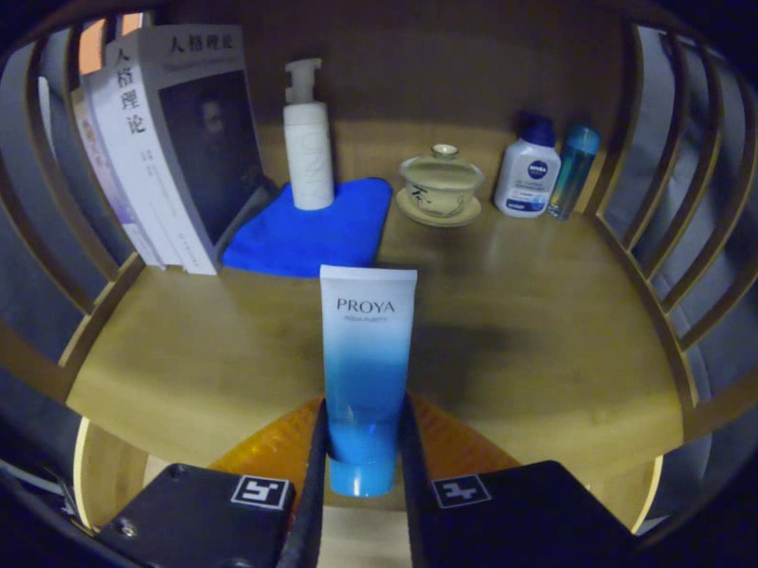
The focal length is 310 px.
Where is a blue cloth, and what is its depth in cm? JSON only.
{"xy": [291, 239], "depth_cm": 25.7}
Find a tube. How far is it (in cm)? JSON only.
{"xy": [367, 292], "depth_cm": 11.4}
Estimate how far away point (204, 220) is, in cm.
23.1
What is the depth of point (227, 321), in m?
0.218
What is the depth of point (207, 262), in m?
0.248
